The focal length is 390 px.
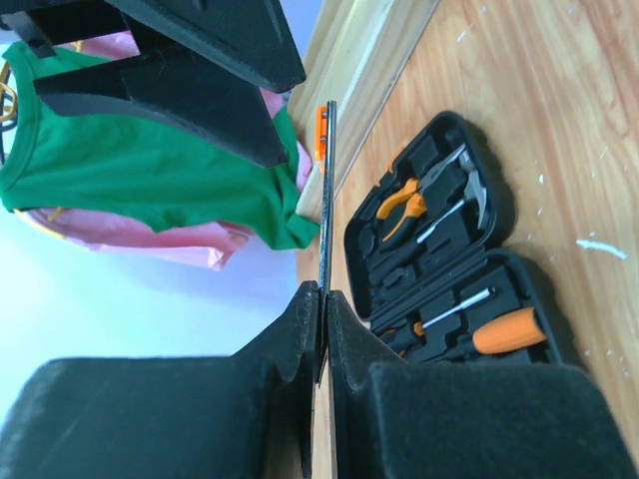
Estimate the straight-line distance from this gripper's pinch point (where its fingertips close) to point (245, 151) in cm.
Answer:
8.2

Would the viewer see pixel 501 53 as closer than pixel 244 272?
Yes

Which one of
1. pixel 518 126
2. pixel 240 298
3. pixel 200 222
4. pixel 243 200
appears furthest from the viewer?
pixel 240 298

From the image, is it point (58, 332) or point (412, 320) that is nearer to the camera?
point (412, 320)

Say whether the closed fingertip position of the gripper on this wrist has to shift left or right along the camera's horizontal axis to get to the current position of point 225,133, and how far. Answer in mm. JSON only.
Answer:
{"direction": "left", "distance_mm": 47}

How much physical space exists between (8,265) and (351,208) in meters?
0.56

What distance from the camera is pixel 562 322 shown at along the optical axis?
0.27m

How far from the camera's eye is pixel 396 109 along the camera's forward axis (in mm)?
507

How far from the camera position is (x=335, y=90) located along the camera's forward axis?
2.217 feet

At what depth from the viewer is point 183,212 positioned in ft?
1.92

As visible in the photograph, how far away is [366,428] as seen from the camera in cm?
3.7

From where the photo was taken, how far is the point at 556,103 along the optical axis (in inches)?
11.80

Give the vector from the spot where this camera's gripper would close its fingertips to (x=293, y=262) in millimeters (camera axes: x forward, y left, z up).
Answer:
(697, 70, -24)

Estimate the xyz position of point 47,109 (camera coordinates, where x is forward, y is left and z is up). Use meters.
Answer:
(0.545, 0.394, 0.189)

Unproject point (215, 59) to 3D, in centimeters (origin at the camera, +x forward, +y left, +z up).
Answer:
(12.2, 3.5, 5.8)

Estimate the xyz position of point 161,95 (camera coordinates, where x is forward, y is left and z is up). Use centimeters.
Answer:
(18.5, 7.9, 7.1)

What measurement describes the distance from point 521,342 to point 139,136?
592mm

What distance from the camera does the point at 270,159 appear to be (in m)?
0.19

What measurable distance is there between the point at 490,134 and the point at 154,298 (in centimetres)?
61.5

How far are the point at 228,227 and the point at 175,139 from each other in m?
0.17

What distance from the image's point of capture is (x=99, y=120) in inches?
22.55

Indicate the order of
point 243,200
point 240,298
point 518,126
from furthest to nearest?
point 240,298 > point 243,200 > point 518,126

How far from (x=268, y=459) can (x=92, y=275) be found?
0.75m

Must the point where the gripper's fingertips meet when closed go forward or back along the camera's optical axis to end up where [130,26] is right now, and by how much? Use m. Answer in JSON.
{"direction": "forward", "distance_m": 0.027}

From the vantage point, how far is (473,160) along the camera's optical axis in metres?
0.34

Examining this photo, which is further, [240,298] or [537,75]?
[240,298]

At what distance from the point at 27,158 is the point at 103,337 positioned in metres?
0.31
